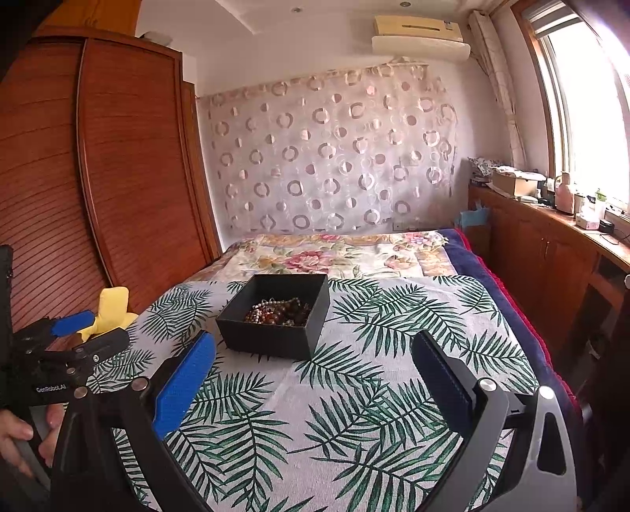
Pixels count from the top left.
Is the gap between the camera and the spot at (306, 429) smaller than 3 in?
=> No
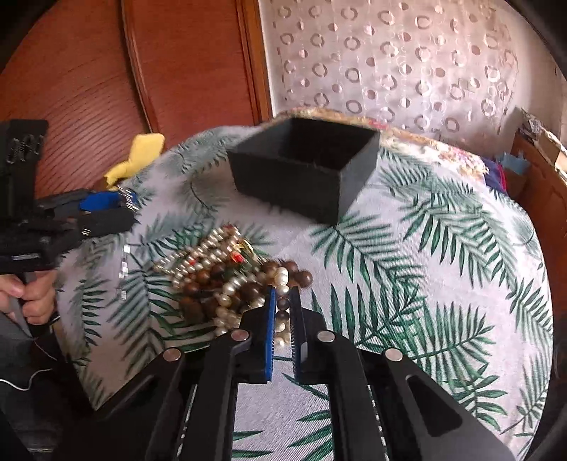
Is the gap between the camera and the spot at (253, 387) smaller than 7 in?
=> Yes
